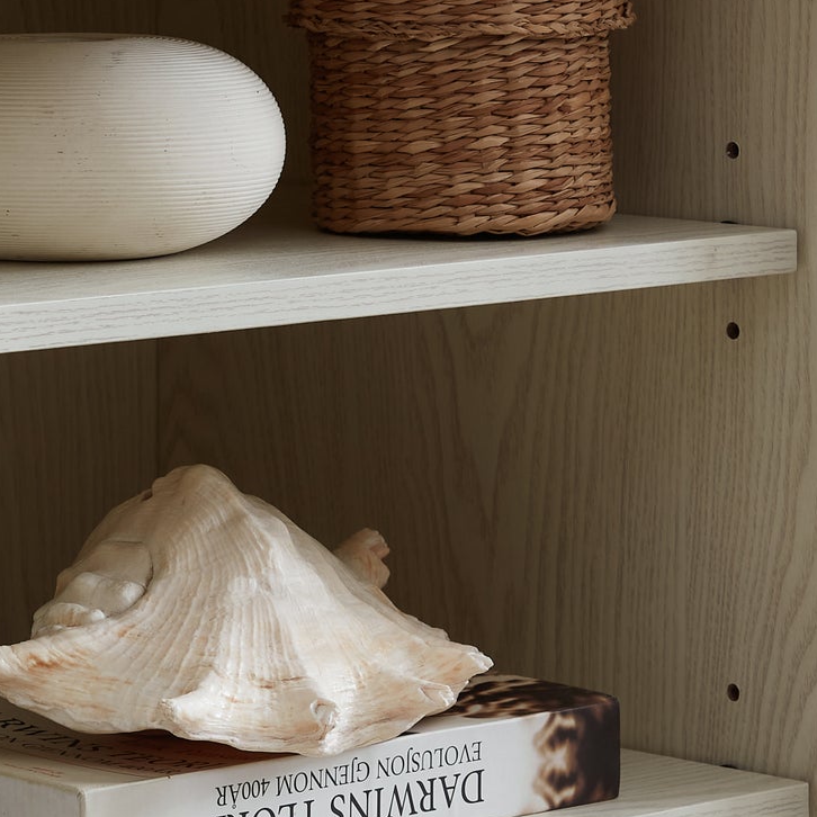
How much is the distance from the woven storage basket @ (459, 95) to the conch shell @ (231, 631)? Round it.
Answer:
1ft.
Tell me how far into the scene the woven storage basket @ (459, 95) sits, measured from the camera. Round it.
Answer:
7ft.
Checking: how far is the white ceramic oval vase @ (124, 145) from my camera right now? Round it.
Answer:
7ft.
